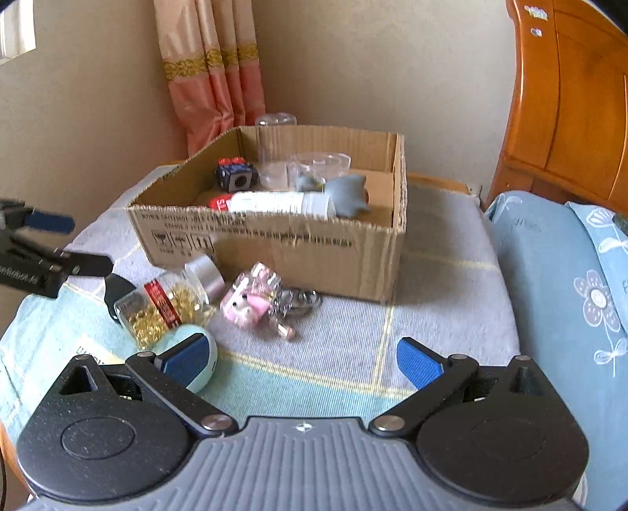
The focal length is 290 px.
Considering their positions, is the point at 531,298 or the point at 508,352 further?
the point at 531,298

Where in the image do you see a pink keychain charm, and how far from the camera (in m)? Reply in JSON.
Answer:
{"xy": [251, 298], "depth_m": 0.221}

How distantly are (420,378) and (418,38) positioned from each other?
0.890 meters

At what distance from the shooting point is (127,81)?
50.3 cm

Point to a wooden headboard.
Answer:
[568, 102]

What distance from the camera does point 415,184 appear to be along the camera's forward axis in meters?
0.396

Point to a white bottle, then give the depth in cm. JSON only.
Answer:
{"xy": [278, 203], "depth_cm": 22.4}

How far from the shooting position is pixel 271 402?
188mm

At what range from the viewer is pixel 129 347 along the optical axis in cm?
22.0

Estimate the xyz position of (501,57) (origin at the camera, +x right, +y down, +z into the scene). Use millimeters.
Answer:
(561, -598, 512)

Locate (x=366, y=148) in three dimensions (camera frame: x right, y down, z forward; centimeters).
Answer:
(9.1, -17.2, 38.6)

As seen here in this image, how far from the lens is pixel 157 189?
279 mm

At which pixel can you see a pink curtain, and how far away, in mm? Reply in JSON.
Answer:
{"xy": [220, 66], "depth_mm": 549}

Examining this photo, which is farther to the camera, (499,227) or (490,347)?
(499,227)

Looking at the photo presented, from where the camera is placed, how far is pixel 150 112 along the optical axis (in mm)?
613

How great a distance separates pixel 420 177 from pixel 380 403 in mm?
358

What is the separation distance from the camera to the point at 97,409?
0.168 feet

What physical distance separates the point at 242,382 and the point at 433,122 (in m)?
0.879

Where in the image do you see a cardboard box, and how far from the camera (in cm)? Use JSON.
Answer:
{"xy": [274, 244], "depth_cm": 22.4}

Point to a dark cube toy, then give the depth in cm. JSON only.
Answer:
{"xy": [235, 177], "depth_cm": 34.1}

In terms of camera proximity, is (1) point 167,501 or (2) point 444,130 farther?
(2) point 444,130

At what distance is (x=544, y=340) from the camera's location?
0.309m

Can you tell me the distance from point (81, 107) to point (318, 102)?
0.698 m
